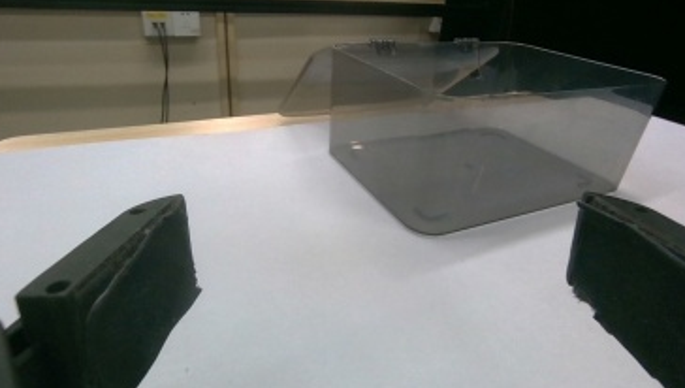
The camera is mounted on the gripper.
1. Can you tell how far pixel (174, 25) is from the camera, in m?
1.272m
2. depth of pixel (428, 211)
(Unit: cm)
27.2cm
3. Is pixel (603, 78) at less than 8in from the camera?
no
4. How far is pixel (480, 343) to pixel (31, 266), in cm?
24.8cm
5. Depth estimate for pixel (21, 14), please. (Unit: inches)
43.3in
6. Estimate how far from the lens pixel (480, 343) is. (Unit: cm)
20.5cm
